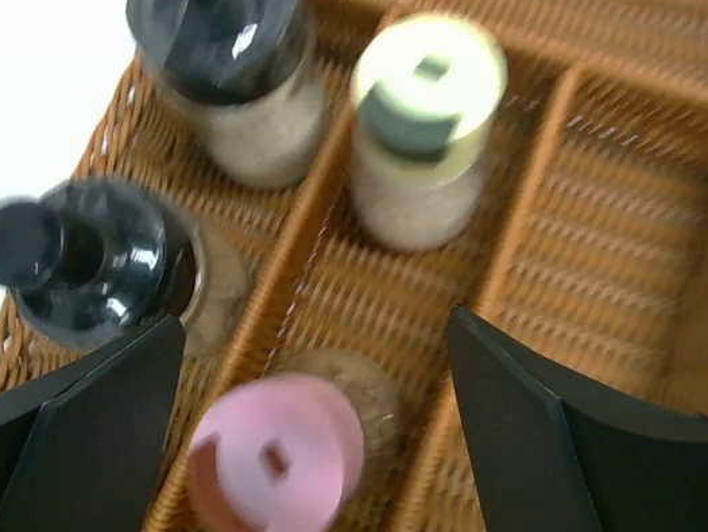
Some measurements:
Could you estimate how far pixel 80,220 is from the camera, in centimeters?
14.6
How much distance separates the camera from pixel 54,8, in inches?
12.8
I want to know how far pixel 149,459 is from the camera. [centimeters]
11.9
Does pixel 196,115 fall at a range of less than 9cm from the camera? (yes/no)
No
